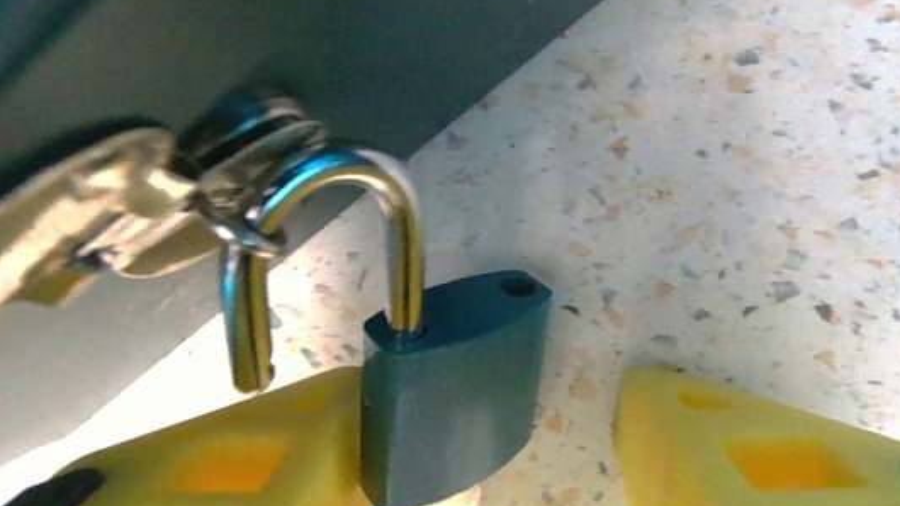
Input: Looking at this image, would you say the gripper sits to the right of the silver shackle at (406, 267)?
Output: Yes
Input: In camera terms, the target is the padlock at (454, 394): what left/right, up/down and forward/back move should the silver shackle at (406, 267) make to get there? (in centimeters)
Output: Right: 0.5 centimeters; down: 1.6 centimeters; forward: 0.5 centimeters
